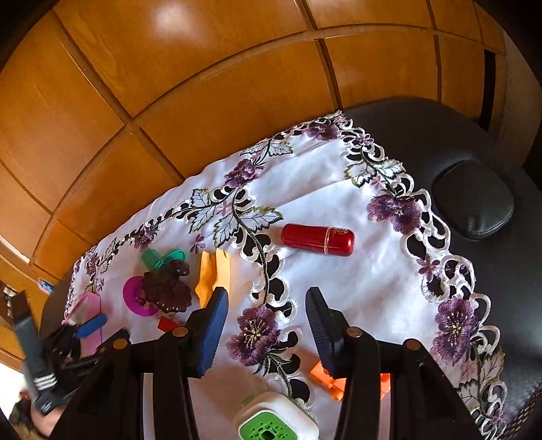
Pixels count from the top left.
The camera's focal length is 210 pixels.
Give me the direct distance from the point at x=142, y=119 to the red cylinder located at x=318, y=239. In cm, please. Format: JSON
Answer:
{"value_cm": 38}
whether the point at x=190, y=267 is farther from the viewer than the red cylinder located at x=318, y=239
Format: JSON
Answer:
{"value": true}
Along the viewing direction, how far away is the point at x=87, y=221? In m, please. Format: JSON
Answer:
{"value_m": 0.42}
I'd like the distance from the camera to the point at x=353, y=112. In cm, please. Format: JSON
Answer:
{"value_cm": 31}
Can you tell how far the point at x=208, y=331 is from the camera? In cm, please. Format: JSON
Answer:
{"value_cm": 8}
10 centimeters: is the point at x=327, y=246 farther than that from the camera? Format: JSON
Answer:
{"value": true}
